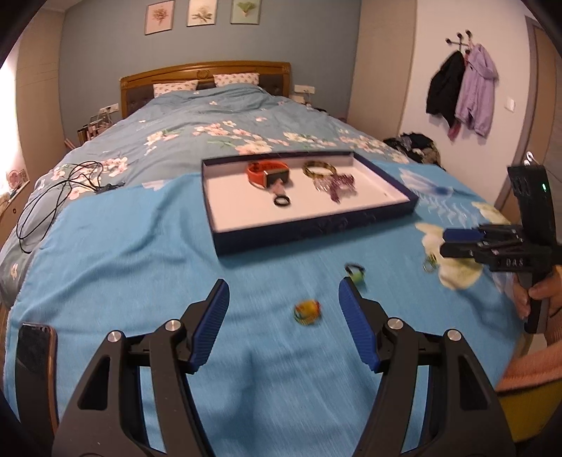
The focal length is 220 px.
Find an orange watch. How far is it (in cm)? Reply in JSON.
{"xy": [264, 173], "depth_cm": 30.0}
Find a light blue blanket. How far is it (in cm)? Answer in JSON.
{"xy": [123, 259], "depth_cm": 17.7}
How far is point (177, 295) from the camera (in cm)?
16.5
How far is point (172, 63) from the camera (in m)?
1.49
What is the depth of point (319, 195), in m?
0.31
